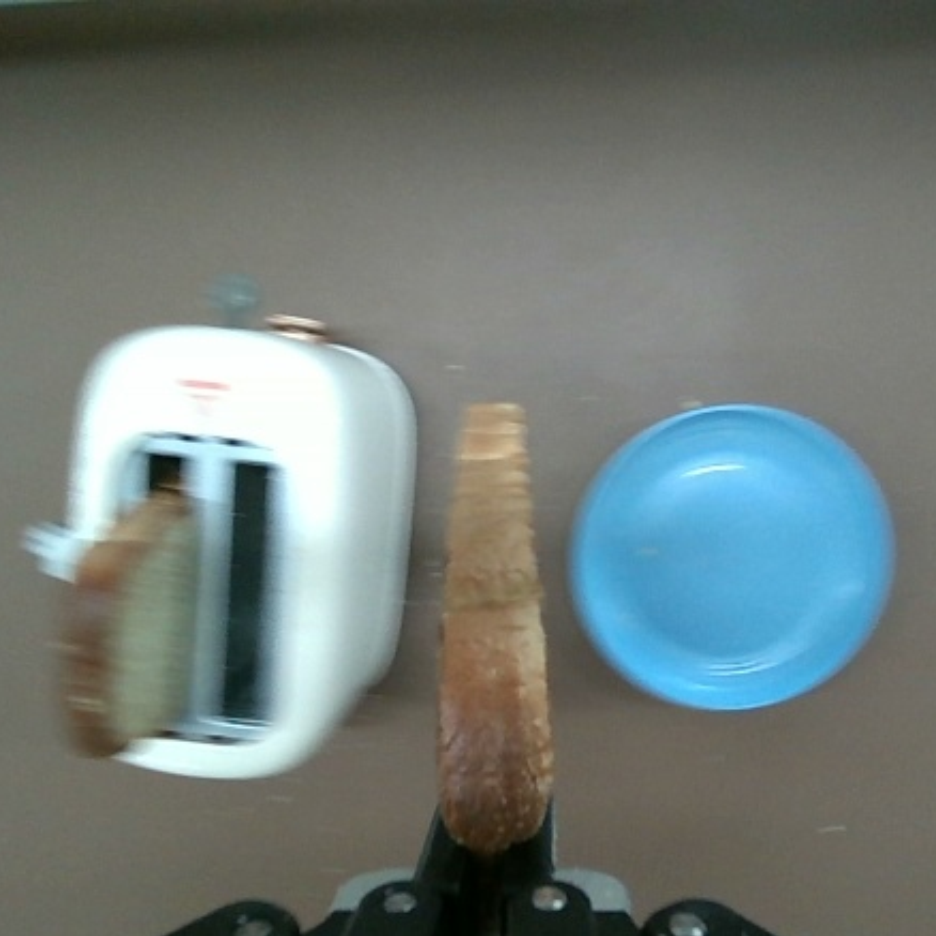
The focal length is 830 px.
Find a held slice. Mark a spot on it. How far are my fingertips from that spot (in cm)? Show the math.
Where the fingertips would meet: at (493, 835), depth ≈ 16.4 cm
Held slice: at (496, 642), depth ≈ 13.6 cm
Ahead = object depth - fingertip depth = 13.6 - 16.4 = -2.8 cm
Right of the fingertips ≈ 0.2 cm
Down from the fingertips ≈ -4.3 cm
Distance = sqrt(ahead^2 + right^2 + down^2) = sqrt((-2.8)^2 + 0.2^2 + (-4.3)^2) = 5.1 cm
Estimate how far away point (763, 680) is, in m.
0.55
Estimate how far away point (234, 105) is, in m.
0.51
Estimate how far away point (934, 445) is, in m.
0.54
